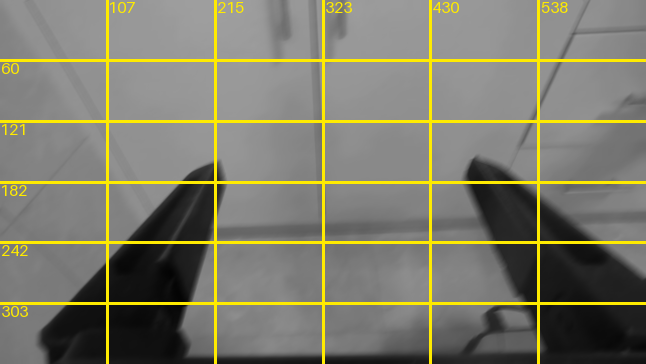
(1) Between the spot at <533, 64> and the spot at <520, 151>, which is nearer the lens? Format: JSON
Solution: {"answer": "spot at <533, 64>"}
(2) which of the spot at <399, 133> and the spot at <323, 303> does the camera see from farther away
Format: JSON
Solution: {"answer": "spot at <323, 303>"}
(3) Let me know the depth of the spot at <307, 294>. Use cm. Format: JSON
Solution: {"answer_cm": 81.9}
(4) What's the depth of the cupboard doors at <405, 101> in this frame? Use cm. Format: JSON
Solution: {"answer_cm": 59.7}
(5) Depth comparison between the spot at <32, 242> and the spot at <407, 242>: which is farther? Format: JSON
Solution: {"answer": "spot at <407, 242>"}
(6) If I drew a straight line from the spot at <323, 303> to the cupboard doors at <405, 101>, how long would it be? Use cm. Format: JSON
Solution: {"answer_cm": 51.0}
